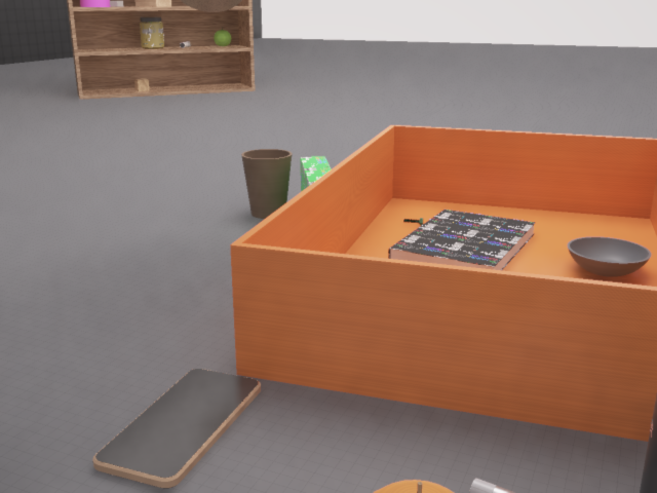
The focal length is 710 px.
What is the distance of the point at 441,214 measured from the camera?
100.6 centimetres

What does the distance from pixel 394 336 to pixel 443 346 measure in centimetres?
3.9

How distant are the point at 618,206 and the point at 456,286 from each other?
0.621 metres

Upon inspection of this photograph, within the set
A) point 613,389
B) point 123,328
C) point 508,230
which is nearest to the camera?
point 613,389

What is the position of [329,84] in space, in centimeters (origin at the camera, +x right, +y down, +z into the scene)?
(0.2, -60.5, 265.7)

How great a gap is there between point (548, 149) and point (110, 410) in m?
0.750

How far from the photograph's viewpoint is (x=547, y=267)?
85.5 cm

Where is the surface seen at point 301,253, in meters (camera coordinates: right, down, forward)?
(-0.022, 0.005, 0.562)

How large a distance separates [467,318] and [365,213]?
464 mm

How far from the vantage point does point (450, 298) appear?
53.7cm

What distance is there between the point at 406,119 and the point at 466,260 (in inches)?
44.51

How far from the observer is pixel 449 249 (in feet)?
2.844

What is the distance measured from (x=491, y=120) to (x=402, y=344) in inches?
56.51

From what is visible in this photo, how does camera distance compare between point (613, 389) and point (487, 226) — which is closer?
point (613, 389)

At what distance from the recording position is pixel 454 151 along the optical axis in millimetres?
1096

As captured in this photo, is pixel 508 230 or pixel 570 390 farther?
pixel 508 230

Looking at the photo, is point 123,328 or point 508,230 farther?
point 508,230

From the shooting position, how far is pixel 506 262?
34.09 inches

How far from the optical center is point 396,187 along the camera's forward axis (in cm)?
114.2

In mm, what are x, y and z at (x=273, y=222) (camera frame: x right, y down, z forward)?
(-50, -22, 649)

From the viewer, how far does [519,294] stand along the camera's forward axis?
519 mm

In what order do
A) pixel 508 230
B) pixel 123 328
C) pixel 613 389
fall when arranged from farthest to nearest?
pixel 508 230 → pixel 123 328 → pixel 613 389

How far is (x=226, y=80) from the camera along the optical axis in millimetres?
2590
